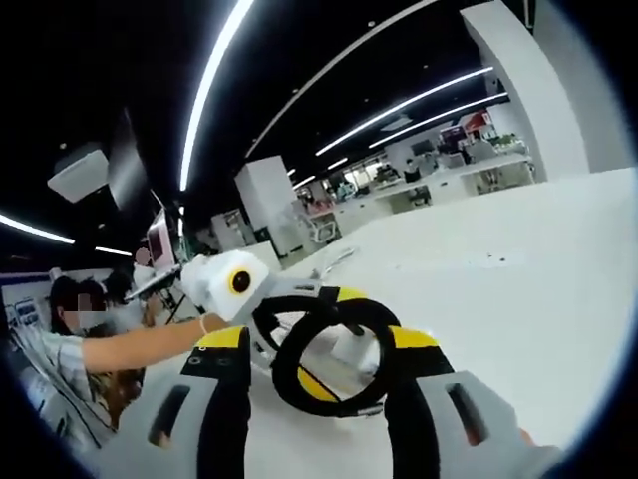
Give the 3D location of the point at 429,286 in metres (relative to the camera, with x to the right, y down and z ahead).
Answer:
(0.188, 0.079, 0.313)

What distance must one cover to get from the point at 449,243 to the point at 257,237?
16.283 ft

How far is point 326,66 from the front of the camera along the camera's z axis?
2161mm

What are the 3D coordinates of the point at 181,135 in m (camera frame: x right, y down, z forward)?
(-2.155, -1.666, 2.552)

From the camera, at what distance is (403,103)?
11.642 feet

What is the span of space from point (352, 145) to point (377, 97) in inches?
67.12

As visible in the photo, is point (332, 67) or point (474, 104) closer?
point (332, 67)

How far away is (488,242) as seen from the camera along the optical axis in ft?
1.09

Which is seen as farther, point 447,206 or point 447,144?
point 447,144

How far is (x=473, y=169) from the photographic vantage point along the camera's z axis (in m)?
1.81

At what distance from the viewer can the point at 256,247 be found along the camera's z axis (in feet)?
7.28

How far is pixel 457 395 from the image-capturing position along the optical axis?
4.5 cm

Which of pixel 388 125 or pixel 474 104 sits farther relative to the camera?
pixel 388 125

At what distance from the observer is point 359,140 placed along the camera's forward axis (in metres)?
5.00

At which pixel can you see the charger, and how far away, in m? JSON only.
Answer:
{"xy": [353, 351], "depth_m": 0.153}

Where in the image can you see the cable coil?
[289, 374]

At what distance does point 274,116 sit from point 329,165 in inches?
91.07

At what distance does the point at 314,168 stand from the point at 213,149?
8.779 ft

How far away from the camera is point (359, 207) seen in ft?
9.23
